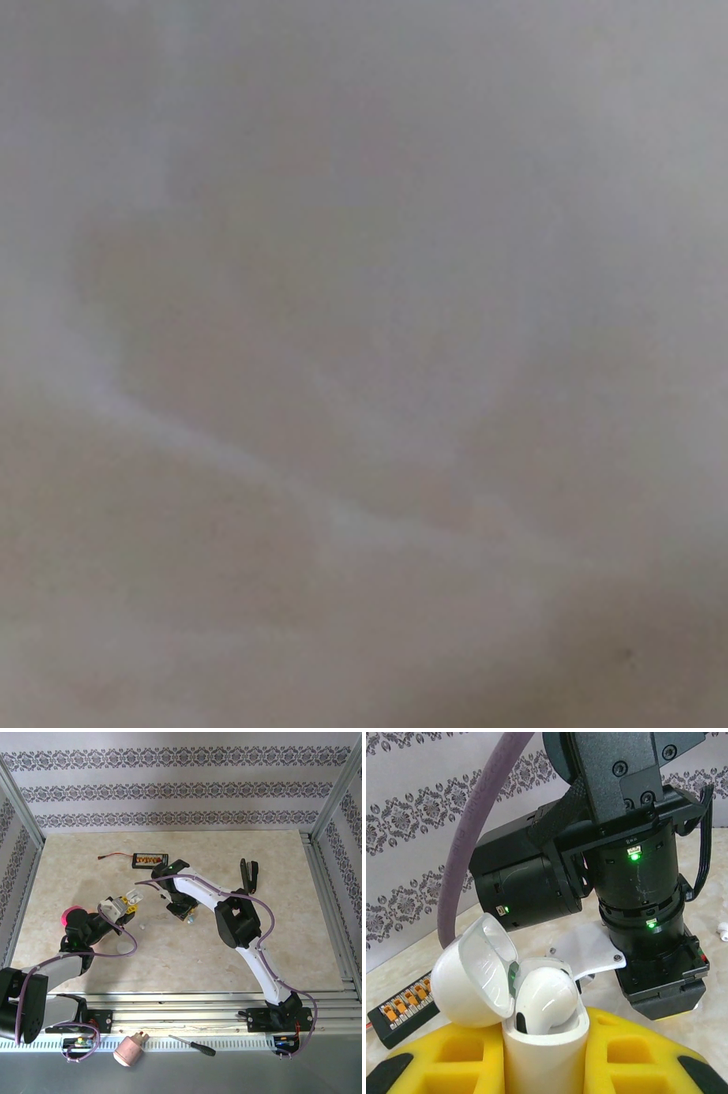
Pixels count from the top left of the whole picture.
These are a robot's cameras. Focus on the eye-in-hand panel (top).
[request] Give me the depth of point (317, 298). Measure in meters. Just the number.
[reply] 0.067
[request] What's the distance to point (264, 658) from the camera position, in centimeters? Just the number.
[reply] 7.5
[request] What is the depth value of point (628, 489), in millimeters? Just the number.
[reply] 75
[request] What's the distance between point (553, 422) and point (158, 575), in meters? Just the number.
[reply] 0.021
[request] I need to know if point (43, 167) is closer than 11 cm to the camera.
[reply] yes
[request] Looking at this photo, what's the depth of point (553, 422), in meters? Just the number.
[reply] 0.072
